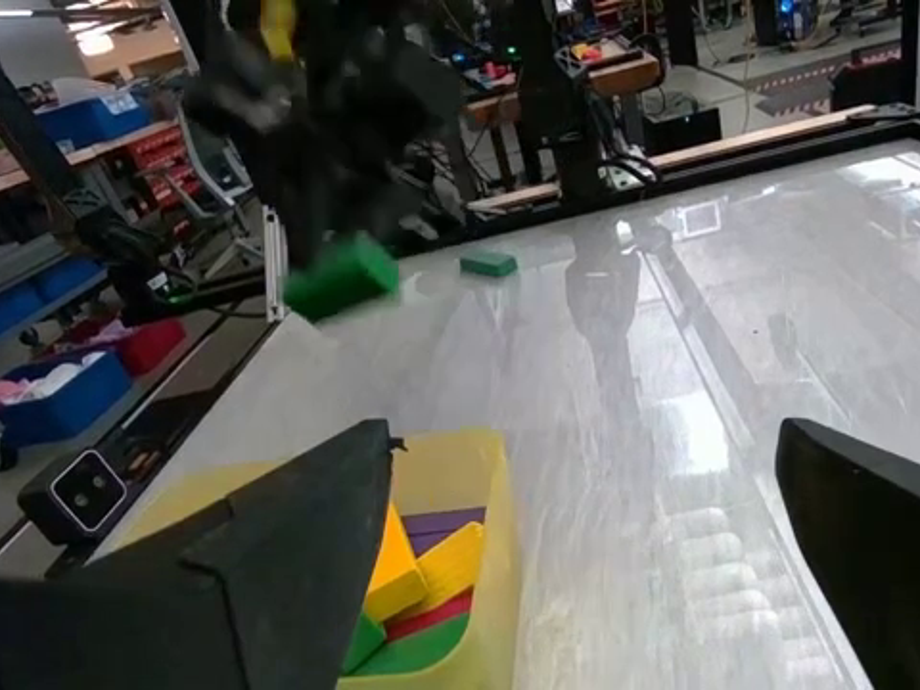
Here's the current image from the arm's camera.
how much do we shift the wrist sideways to center the fingers on the yellow tray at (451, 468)
Use a full sentence.
Answer: Laterally, the yellow tray lies away from the gripper tips by 4.4 centimeters left.
how far in front of the tool tip is the green block at (413, 652), along the approach
Use a full sentence.
Answer: The gripper's remaining advance to be level with the green block at (413, 652) is 8.4 centimeters.
Measured only along the gripper's pointing direction, how far away from the fingertips is the yellow tray? Use a full sentence.
Answer: Moving straight along its axis, the tool tip reaches the level of the yellow tray after 16.9 centimeters.
Left/right offset of the green block at (413, 652) with respect to the end effector? Use a full sentence.
Answer: For the fingers to line up with the green block at (413, 652), the hand should shift 5.1 centimeters left.
quick one: wrist camera frame, up or down for the fingers to point at the green block at (413, 652)
Use a full sentence.
Answer: For pointing at the green block at (413, 652), the required shift in the wrist image is down.
